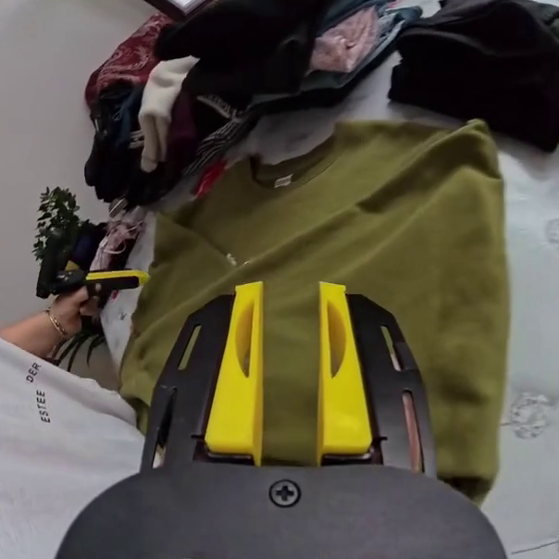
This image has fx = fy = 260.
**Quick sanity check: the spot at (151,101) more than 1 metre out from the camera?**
no

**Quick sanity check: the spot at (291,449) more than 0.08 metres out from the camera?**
yes

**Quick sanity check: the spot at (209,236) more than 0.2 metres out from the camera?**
yes

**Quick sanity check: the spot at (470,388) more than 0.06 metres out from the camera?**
yes

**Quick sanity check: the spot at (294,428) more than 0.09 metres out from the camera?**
yes

